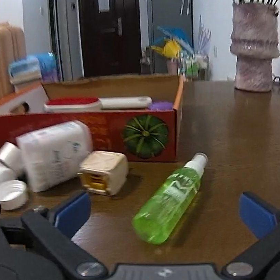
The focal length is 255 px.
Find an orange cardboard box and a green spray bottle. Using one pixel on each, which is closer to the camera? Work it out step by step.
Orange cardboard box: pixel (111, 134), depth ≈ 31.7 cm
Green spray bottle: pixel (171, 201), depth ≈ 20.9 cm
Comparison: 20.9 < 31.7
Closer to the camera: green spray bottle
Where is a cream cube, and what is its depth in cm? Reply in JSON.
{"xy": [104, 173], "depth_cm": 25.2}
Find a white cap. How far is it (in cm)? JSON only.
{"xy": [10, 195], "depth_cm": 23.3}
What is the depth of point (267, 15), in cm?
54.8
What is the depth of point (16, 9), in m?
2.28
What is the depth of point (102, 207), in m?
0.25
